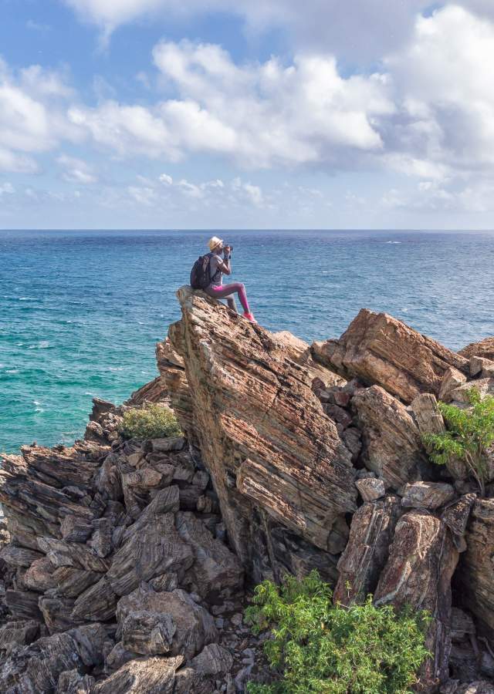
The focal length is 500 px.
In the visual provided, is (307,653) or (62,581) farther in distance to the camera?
(62,581)

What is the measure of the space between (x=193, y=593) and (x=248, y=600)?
6.25ft

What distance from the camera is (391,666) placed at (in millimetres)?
11805

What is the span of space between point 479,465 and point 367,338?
7.67 metres

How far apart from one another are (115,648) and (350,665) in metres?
6.81

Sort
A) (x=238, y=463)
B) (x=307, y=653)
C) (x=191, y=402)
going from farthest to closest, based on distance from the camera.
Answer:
(x=191, y=402) → (x=238, y=463) → (x=307, y=653)

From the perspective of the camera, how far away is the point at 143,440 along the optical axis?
892 inches

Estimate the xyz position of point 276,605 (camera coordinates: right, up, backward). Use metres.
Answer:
(0.80, -6.93, -13.51)

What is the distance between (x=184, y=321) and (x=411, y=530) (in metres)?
9.98

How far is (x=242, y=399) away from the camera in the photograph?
16406 millimetres

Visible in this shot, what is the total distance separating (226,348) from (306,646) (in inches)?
349

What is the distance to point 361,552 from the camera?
47.0 feet

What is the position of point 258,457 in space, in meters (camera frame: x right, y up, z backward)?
(0.38, -3.54, -16.16)

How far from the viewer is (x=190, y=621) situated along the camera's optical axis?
14.7 meters

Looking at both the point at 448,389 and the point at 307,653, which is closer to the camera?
the point at 307,653

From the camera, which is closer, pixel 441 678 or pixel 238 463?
pixel 441 678

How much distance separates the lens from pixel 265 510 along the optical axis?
16312 millimetres

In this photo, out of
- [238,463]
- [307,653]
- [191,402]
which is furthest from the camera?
[191,402]

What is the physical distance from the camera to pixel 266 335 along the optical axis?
18.3 m

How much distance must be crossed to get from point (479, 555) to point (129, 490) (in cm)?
1226

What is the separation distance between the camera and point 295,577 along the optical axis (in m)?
15.2

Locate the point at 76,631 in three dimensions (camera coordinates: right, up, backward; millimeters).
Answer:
(-5223, -8689, -15422)

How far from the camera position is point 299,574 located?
1558cm
